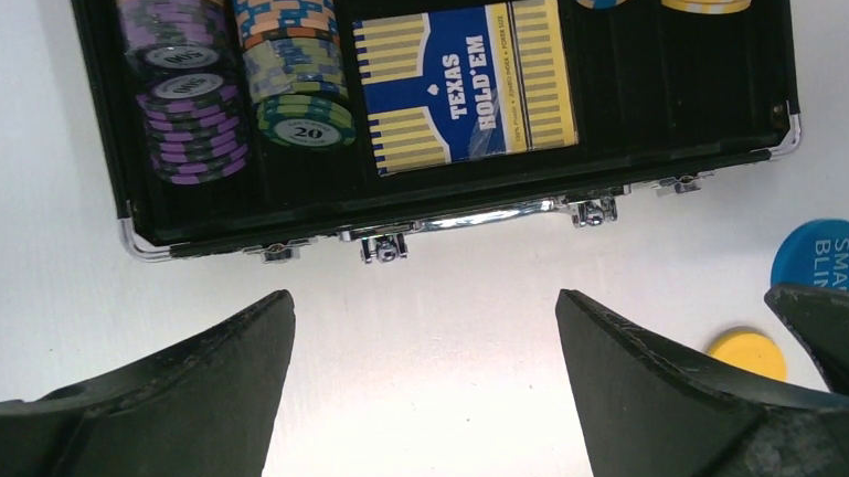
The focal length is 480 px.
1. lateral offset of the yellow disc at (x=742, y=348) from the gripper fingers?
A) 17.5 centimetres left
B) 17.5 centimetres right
B
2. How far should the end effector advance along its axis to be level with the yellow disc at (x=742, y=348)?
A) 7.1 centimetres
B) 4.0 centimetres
B
